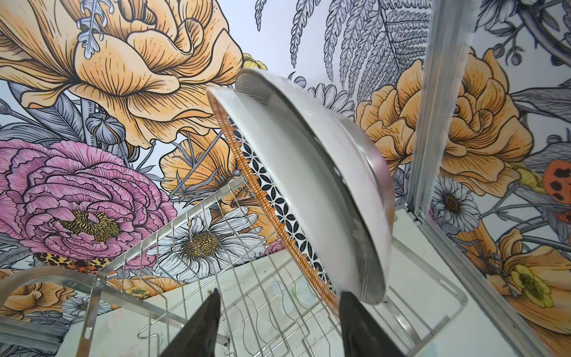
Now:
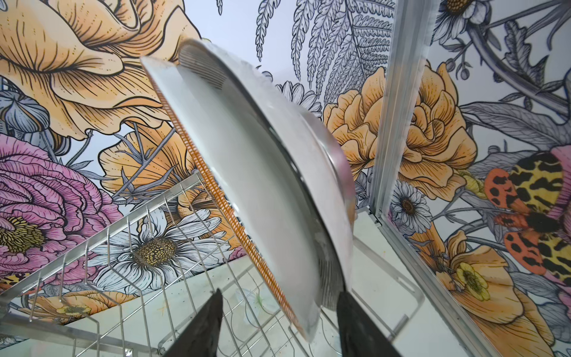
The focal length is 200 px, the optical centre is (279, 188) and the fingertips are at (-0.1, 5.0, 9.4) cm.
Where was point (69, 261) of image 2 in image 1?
[143, 249]
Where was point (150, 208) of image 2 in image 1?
[204, 206]
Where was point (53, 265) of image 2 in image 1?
[133, 251]
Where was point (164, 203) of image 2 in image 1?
[215, 202]
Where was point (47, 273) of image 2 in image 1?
[129, 256]
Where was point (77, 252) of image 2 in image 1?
[148, 242]
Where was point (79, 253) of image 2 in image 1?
[149, 243]
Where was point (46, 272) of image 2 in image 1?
[128, 256]
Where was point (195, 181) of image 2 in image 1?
[240, 182]
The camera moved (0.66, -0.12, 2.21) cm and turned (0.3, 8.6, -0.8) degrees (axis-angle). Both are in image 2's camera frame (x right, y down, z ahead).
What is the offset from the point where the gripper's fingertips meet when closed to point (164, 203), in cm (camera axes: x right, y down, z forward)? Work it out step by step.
Match in image 1: (215, 202)
Lens distortion: small, but non-square pixels can throw off triangulation
Depth by eye ≈ 25.7 cm
Right of the camera ≈ -14.8 cm
Down from the camera ≈ 1.7 cm
From the fingertips = (right, down, depth) − fingertips = (-14.8, 1.7, 25.7) − (-0.1, 5.0, 9.4) = (-14.7, -3.3, 16.3) cm
Is that point where the fingertips would close? no
